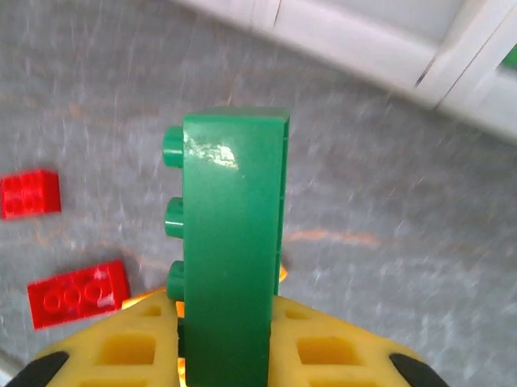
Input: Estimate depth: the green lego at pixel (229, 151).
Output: The z-distance from the camera to the green lego at pixel (229, 151) is 65 mm.
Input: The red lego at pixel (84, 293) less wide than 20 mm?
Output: no
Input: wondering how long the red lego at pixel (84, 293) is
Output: The longest measurement of the red lego at pixel (84, 293) is around 67 mm.
